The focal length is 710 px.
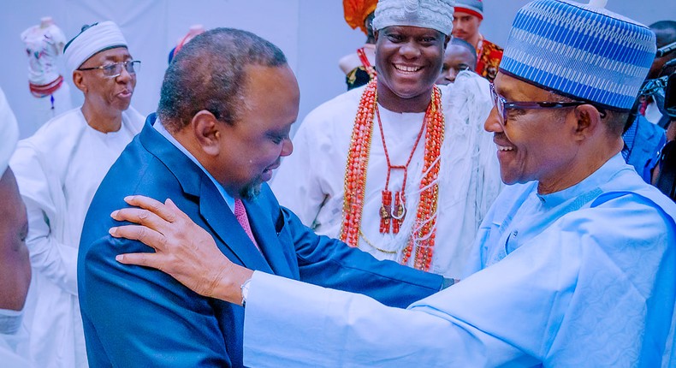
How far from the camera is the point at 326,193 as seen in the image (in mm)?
3428

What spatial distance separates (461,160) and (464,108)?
10.8 inches

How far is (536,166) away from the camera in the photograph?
2.04m

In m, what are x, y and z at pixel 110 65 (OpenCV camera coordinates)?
(-1.38, -0.72, 4.30)

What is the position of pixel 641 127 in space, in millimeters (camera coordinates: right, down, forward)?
(1798, -332, 4188)

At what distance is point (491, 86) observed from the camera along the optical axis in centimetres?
223

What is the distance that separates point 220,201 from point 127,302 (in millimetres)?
414

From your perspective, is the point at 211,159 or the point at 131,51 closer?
the point at 211,159

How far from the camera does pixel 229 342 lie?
1901mm

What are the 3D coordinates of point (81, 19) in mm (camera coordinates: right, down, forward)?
(-2718, -1747, 7492)

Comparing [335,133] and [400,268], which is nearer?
[400,268]

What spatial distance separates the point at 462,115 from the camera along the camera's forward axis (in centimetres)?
341

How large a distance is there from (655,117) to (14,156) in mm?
4838

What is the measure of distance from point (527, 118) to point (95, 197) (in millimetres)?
1209

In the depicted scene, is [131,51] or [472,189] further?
[131,51]

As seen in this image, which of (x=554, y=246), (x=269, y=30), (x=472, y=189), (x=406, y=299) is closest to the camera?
(x=554, y=246)

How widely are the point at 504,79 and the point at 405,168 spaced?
4.28ft

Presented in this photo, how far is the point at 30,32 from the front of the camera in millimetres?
7641

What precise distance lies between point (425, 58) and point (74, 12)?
214 inches

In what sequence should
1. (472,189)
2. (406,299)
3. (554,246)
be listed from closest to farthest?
1. (554,246)
2. (406,299)
3. (472,189)

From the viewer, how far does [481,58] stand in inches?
219

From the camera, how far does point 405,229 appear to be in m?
3.26

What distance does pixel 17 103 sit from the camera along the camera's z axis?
317 inches
